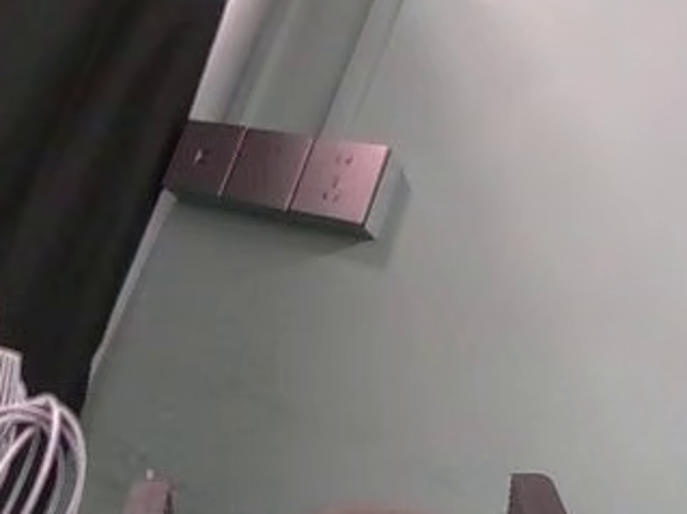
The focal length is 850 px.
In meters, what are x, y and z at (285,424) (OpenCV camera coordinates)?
(-0.056, 0.159, 0.821)

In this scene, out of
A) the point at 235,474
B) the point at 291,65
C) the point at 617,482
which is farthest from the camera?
the point at 291,65

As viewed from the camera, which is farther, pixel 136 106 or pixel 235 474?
pixel 136 106

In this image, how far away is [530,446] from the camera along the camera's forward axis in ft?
2.386

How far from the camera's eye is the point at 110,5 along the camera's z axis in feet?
3.005

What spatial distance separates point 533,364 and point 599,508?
0.125m

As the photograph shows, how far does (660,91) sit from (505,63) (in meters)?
0.154

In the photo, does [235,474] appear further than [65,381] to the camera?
No

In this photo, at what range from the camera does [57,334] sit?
0.891 meters

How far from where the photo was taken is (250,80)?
3.268 ft

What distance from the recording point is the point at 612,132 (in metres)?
0.793

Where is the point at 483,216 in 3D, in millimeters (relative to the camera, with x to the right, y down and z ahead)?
(132, -40, 815)

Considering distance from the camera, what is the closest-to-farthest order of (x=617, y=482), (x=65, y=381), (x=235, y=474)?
(x=617, y=482) < (x=235, y=474) < (x=65, y=381)

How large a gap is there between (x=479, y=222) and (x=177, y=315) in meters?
0.337

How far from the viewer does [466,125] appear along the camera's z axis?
0.857 m

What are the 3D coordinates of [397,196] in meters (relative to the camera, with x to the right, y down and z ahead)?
(0.053, -0.062, 0.860)

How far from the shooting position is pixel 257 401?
2.757 feet

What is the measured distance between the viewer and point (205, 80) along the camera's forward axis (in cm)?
101.4

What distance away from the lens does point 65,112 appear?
0.890 meters

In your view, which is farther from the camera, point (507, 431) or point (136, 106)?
point (136, 106)

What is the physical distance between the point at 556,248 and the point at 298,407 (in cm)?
28.2

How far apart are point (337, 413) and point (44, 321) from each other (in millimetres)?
329

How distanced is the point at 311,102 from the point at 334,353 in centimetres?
29.4
